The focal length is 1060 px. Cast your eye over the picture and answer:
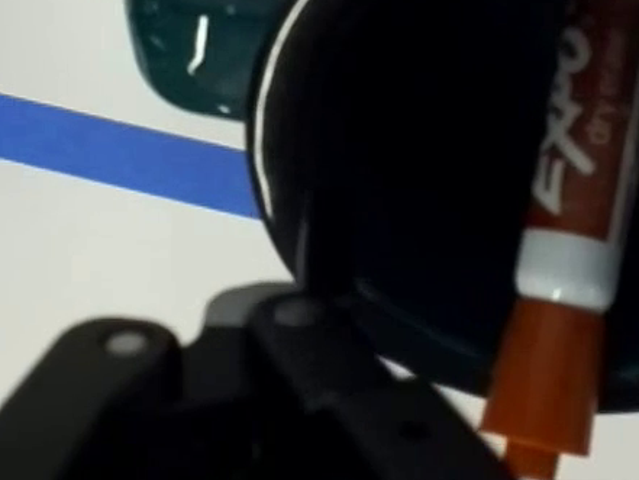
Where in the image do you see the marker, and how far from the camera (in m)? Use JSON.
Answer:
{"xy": [597, 115], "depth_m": 0.174}

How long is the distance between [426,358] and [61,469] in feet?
0.325

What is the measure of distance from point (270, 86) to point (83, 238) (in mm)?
178

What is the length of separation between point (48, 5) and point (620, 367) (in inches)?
6.58

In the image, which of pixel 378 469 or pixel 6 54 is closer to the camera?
pixel 378 469

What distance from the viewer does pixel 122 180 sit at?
30.2 centimetres

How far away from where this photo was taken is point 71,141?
0.296m

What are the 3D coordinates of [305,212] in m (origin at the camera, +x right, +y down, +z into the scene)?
(-0.002, -0.005, 0.167)

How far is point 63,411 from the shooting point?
0.107 metres

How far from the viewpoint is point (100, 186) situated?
306 millimetres

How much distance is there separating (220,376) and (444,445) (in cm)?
3.5

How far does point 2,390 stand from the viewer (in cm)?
37.8

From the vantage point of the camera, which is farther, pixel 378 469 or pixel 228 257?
pixel 228 257

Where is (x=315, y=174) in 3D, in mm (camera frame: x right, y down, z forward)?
(-1, -10, 167)

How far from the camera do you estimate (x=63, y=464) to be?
0.099m

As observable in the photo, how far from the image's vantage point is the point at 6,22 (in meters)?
0.273

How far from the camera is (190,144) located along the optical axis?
289 mm
